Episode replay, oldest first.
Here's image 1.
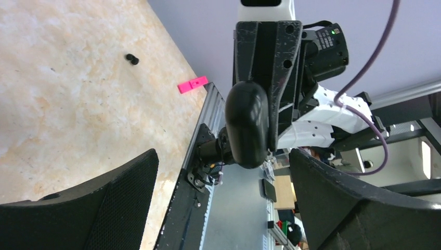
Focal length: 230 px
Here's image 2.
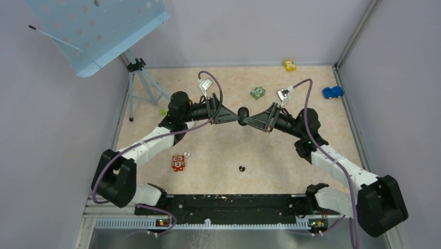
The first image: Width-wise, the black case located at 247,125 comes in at 2.9 cm.
